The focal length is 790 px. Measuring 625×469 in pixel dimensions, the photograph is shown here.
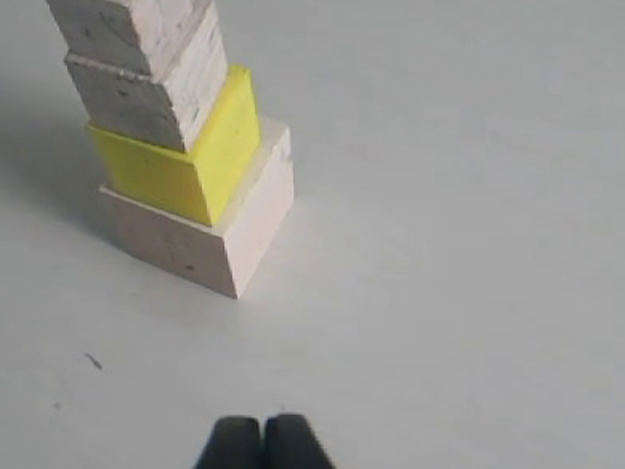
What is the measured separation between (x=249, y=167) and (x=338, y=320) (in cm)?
10.9

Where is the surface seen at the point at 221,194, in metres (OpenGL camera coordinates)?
(-0.046, 0.021, -0.402)

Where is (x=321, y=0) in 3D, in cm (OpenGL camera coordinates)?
(0.6, 17.3, -59.4)

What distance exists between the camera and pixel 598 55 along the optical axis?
1.823 ft

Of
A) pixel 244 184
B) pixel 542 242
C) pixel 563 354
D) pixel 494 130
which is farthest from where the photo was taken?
pixel 494 130

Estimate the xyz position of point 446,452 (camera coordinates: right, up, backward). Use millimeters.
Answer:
(71, -116, -426)

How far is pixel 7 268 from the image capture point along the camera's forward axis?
1.615 ft

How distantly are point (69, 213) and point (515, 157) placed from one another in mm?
290

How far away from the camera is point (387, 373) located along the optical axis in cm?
44.9

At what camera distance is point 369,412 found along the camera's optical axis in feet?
1.438

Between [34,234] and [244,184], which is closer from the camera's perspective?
[244,184]

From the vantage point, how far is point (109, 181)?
1.402 ft

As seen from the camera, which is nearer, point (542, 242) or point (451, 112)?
point (542, 242)

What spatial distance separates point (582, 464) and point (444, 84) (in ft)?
0.858

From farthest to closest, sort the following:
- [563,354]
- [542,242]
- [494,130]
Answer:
[494,130] → [542,242] → [563,354]

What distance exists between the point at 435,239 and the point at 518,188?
0.209 ft

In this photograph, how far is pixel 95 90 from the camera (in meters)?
0.341

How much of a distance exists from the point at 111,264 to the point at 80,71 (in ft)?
0.602

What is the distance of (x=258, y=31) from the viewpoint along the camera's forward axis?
58.2 cm

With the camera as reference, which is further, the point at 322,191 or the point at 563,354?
the point at 322,191

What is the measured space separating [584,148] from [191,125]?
0.280 meters

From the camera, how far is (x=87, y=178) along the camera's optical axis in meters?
0.524

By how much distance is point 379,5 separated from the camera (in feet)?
1.930
